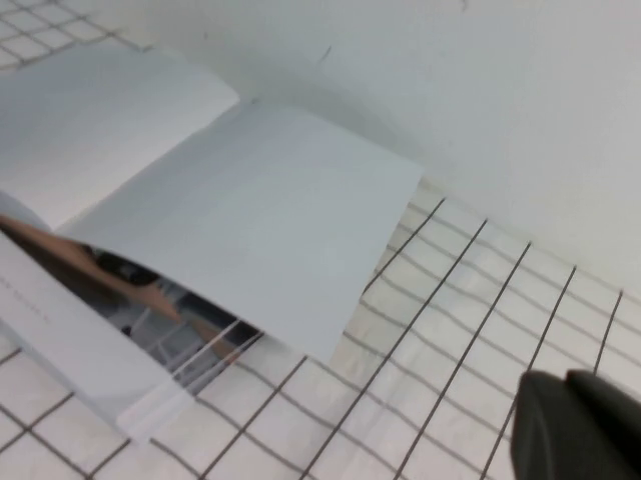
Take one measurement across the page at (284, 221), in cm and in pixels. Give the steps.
Real size ≈ 20.6 cm
Opposite edges: (158, 160), (374, 265)
Size in the image = √((374 - 158)² + (265 - 160)²) = 240 px
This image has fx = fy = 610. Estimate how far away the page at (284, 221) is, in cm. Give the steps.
Depth = focal length · real size / size in the image = 610 · 20.6 / 240 = 52.4 cm
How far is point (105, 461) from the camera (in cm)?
35.9
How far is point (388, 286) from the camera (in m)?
0.532
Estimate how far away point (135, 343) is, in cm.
40.7
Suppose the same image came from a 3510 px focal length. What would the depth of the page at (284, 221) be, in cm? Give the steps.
Depth = focal length · real size / size in the image = 3510 · 20.6 / 240 = 301.3 cm
